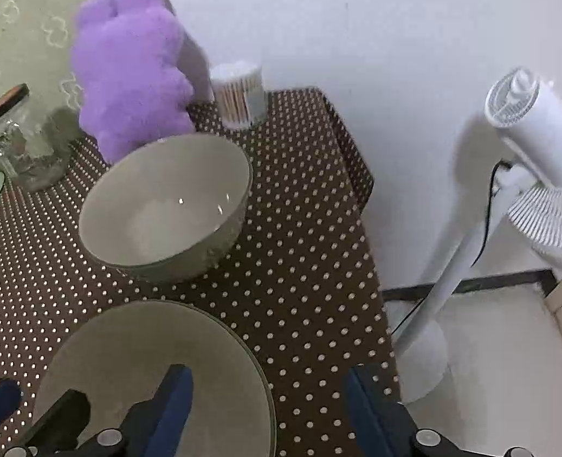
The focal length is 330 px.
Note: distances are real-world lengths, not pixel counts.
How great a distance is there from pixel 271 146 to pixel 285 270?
0.15 metres

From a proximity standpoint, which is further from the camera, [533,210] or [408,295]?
[408,295]

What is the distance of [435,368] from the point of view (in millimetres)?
819

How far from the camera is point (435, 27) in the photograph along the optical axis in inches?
14.40

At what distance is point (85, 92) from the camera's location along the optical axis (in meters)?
0.32

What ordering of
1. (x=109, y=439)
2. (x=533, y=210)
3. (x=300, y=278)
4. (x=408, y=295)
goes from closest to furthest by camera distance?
(x=109, y=439) → (x=300, y=278) → (x=533, y=210) → (x=408, y=295)

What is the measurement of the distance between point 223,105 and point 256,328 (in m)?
0.25

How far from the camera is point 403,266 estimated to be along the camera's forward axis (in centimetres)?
80.4

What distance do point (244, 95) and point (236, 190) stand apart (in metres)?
0.17

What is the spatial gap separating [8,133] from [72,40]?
6.08 inches

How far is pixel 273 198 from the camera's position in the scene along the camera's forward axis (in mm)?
291

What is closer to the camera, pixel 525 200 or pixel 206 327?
pixel 206 327

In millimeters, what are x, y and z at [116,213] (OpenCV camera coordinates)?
(-124, -15, 232)

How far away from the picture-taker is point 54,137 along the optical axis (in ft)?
1.14

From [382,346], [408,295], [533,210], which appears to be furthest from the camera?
[408,295]

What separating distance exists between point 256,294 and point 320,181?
0.406ft

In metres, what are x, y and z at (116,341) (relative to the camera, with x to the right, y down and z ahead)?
(-0.084, 0.055, 0.148)

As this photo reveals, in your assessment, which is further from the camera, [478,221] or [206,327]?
[478,221]

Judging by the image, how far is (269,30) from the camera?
0.38 meters

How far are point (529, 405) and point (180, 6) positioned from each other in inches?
48.05

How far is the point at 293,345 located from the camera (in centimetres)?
20.3

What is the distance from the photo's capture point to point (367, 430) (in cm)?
7.9

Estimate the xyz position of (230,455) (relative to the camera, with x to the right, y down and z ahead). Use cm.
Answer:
(-2.0, 9.0, 11.0)
